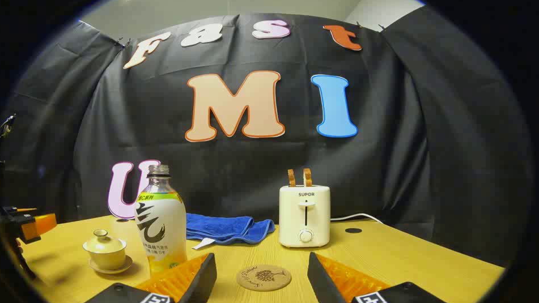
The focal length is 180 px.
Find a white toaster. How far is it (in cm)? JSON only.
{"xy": [305, 203], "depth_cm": 39.7}
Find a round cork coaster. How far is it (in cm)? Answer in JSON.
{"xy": [262, 277], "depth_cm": 27.3}
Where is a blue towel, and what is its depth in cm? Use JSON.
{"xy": [226, 229], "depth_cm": 53.8}
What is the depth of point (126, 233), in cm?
44.3
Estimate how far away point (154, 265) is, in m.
0.165
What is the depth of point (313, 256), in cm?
13.9
